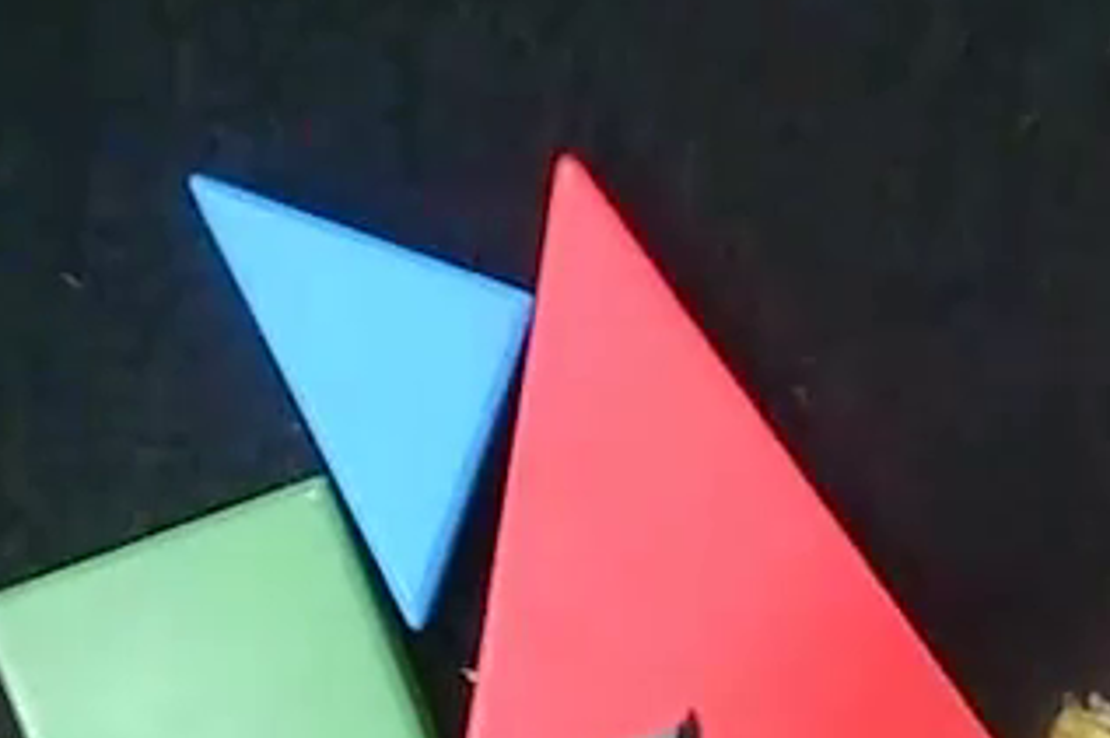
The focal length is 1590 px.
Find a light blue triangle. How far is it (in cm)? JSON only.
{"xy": [379, 358], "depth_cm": 15.2}
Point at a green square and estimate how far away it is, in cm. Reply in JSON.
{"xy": [215, 704], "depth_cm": 15.2}
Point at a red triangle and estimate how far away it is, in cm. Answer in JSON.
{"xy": [695, 624], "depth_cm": 15.4}
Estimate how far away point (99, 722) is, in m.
0.152
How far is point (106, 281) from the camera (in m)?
0.158
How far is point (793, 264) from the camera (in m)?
0.163
